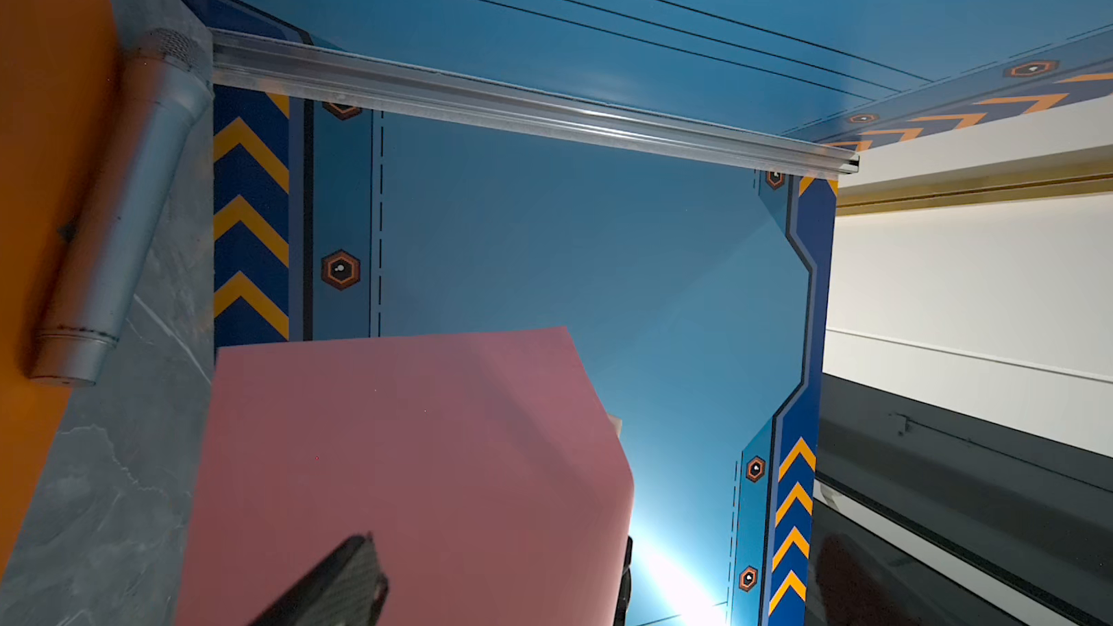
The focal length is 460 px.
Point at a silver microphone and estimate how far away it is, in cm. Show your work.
Location: (166, 94)
Edge pixels: (68, 385), (184, 34)
Size in pixels = √((184 − 68)² + (385 − 34)²) = 370 px
Actual size ≈ 23.0 cm
Distance = focal length × actual size / size in pixels = 460 × 23.0 / 370 = 28.6 cm
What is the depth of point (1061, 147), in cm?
140.2
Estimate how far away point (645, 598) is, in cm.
77.8
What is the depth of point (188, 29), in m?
0.40
